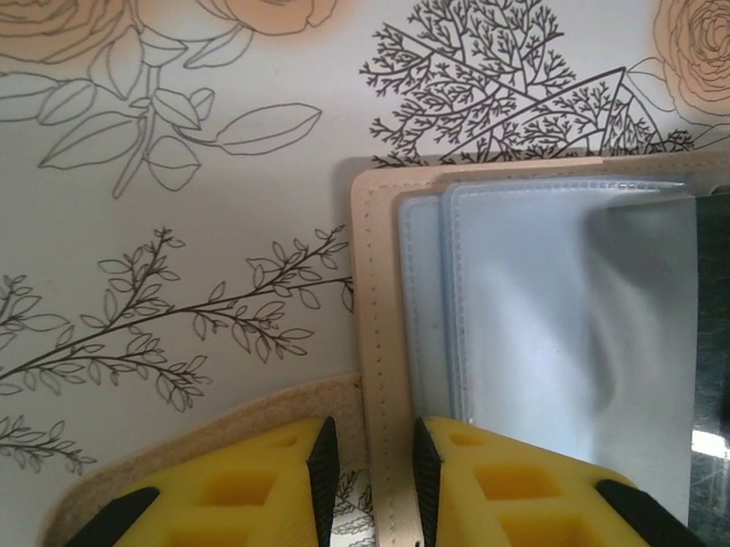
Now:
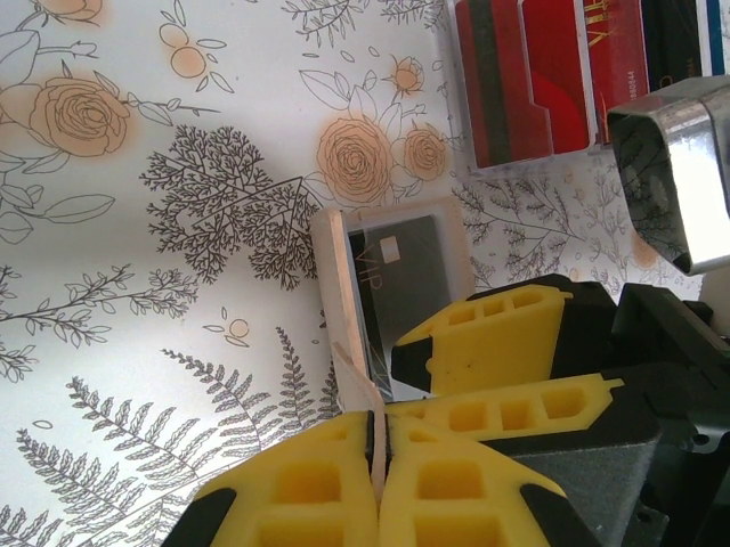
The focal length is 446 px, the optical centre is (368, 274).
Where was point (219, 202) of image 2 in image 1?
[486, 116]
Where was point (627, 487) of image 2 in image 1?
moved
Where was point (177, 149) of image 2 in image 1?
[421, 18]
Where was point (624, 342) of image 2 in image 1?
out of view
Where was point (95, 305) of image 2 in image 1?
[290, 295]
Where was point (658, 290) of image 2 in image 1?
out of view
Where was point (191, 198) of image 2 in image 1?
[440, 110]
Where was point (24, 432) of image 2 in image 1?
hidden
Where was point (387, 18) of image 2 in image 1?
out of view
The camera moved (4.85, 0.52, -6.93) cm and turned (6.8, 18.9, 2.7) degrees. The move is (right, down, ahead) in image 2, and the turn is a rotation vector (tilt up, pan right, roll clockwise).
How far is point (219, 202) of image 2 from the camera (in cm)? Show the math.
Same point in image 1: (486, 116)
Lens distortion: small
Without the rotation = (486, 116) rotated by (-6.8, -18.9, -2.7) degrees = (329, 176)
Disparity in x = 329 - 219 = 110 px
Pixels from centre = 329 - 368 = -39 px
Depth = (focal length · move right - pixels from centre · move ahead) / disparity = (446 · 4.85 - (-39) · (-6.93)) / 110 = (2163.1 - 270.27) / 110 = 1892.83 / 110 = 17.2 cm
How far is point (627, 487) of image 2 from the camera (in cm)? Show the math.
Same point in image 1: it moved, so can't triangulate
Depth by eye ≈ 9.2 cm
